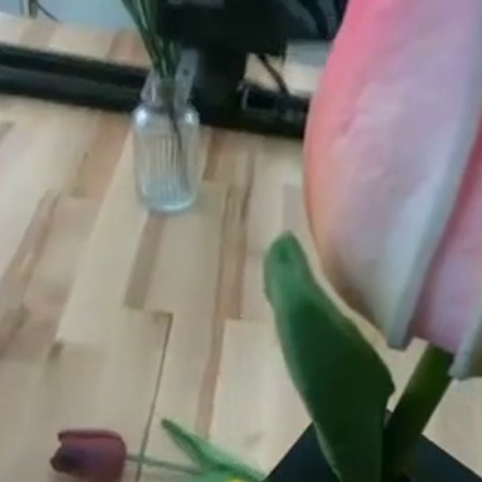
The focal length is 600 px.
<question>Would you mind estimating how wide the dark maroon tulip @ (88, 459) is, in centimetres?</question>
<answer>4.5 centimetres</answer>
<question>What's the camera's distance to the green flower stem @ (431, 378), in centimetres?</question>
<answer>7.7 centimetres</answer>
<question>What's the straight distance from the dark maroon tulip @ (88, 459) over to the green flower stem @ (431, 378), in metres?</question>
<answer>0.371 metres</answer>
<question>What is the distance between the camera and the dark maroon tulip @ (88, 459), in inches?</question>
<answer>15.8 inches</answer>
